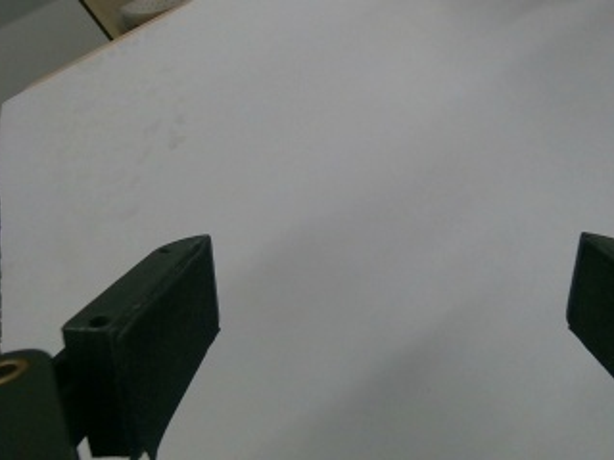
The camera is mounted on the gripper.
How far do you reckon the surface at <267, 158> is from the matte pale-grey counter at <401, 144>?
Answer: Just about 3.0in.
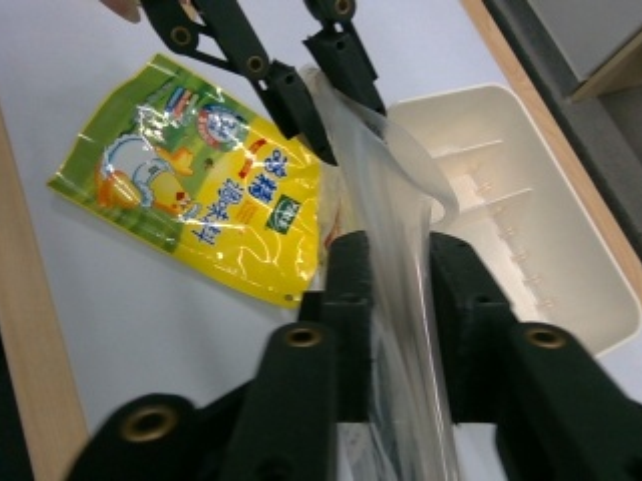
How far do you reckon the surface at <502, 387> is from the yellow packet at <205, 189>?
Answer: Just about 12.4in.
